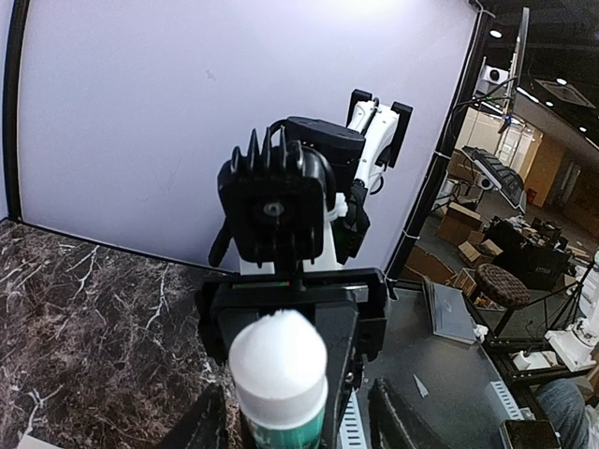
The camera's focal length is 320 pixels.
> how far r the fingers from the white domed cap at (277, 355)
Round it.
The white domed cap at (277, 355) is 0.04 m away.
